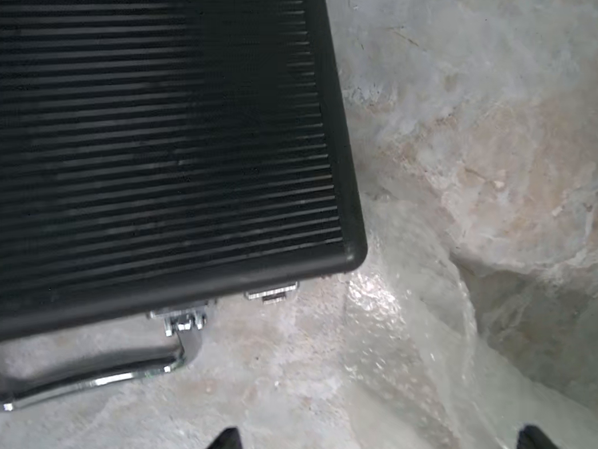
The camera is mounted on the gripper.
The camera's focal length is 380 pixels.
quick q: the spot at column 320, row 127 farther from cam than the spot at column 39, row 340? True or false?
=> False
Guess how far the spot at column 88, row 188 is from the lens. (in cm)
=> 19.8 cm
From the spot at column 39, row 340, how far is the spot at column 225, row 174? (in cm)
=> 14.3 cm
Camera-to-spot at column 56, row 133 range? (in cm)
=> 19.9 cm
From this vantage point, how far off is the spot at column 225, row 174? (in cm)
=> 20.0 cm
